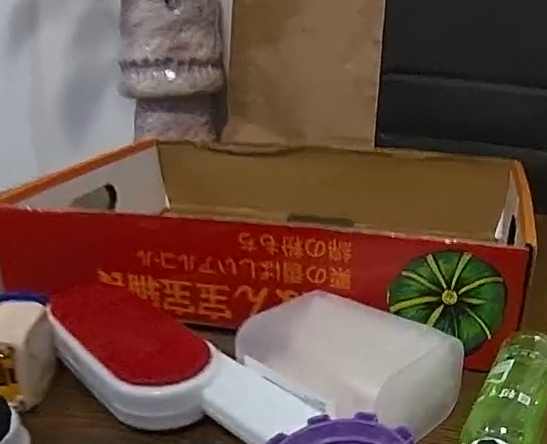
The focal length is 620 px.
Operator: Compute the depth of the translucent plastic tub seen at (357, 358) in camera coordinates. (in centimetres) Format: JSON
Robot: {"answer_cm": 24.7}
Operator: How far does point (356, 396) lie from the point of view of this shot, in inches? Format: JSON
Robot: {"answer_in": 9.0}
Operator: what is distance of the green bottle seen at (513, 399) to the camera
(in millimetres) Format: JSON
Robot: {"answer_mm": 227}
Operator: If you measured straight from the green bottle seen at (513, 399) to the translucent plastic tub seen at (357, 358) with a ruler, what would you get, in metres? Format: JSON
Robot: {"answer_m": 0.065}
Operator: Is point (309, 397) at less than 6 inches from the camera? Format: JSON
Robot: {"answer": false}
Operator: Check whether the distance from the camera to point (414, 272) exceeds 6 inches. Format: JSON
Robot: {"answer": true}
